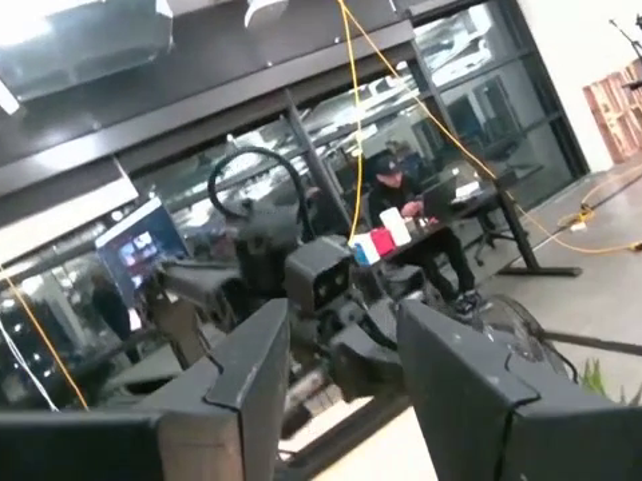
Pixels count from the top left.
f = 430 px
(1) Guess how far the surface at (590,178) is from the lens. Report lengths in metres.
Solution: 4.92m
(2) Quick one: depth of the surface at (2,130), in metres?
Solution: 3.02m
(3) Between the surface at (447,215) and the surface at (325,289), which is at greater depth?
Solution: The surface at (447,215)
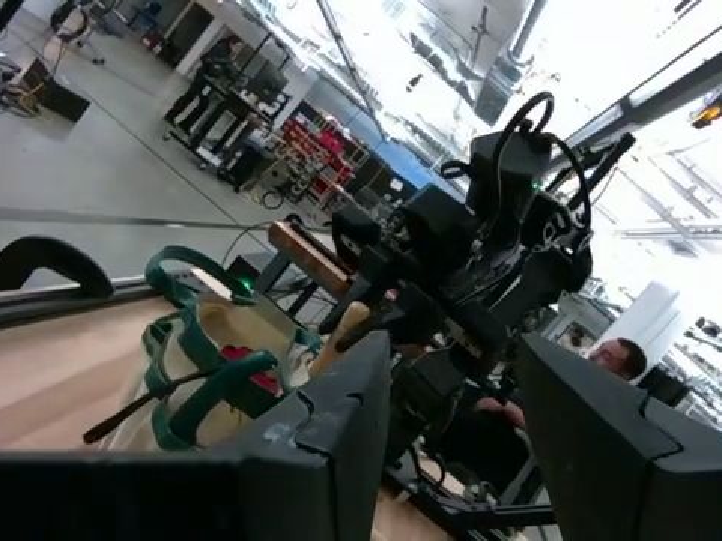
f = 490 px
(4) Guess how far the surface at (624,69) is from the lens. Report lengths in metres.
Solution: 3.02m
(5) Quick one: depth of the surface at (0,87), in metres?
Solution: 3.41m
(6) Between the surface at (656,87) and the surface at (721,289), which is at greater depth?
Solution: The surface at (721,289)
